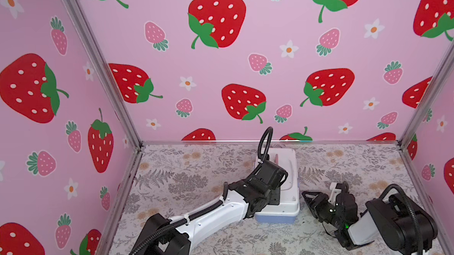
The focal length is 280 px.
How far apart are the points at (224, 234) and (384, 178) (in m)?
0.670
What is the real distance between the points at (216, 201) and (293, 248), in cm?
44.8
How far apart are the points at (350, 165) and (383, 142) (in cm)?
25.5
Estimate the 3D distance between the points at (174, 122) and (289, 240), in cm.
68.1
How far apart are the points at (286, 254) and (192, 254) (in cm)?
31.1
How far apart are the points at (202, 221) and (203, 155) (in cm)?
69.6
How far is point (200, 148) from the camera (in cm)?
123.0
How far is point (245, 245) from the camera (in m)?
0.941
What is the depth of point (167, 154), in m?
1.208
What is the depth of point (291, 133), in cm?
124.7
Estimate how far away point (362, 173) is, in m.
1.137
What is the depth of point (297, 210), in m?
0.930
